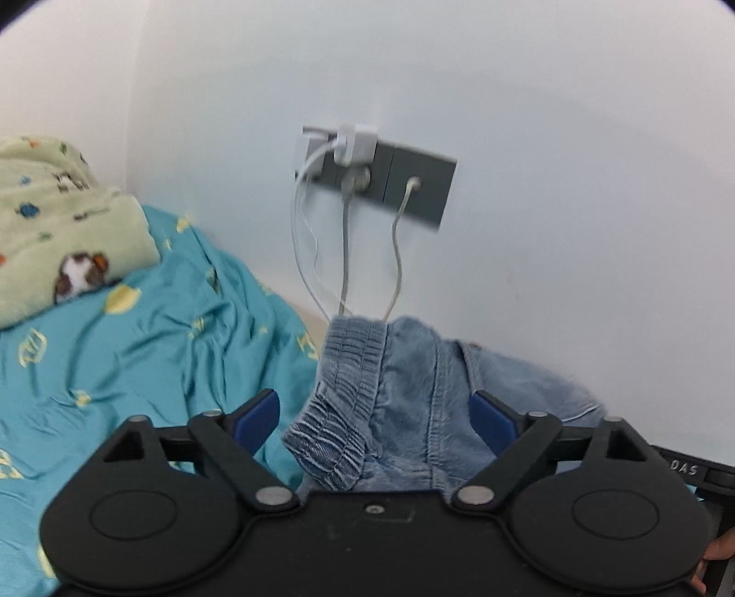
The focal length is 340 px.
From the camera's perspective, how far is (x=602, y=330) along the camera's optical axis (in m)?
0.306

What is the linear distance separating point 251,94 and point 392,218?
1.128 ft

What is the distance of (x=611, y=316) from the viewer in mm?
295

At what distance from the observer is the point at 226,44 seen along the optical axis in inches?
17.61

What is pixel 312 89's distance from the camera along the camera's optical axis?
39.4cm

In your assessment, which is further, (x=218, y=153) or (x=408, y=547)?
(x=218, y=153)

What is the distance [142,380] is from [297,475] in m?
0.196

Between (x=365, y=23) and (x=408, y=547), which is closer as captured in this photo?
(x=408, y=547)

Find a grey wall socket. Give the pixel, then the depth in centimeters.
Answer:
(391, 179), 38.2 centimeters

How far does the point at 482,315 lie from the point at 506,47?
30.6 cm

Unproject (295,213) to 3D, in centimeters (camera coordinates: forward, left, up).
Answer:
(48.5, 11.8, 15.2)

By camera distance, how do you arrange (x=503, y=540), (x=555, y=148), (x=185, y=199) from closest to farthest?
1. (x=503, y=540)
2. (x=555, y=148)
3. (x=185, y=199)

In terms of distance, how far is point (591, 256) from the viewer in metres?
0.289

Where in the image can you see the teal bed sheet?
[138, 358]

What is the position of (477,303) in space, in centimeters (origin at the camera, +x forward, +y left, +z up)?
(37.9, -11.7, 1.4)

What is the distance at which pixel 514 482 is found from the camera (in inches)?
2.45

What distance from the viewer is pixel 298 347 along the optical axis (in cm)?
34.4

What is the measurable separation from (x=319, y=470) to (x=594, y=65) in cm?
40.9

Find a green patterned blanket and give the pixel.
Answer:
(60, 221)

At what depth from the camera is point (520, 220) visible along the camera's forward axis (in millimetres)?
320
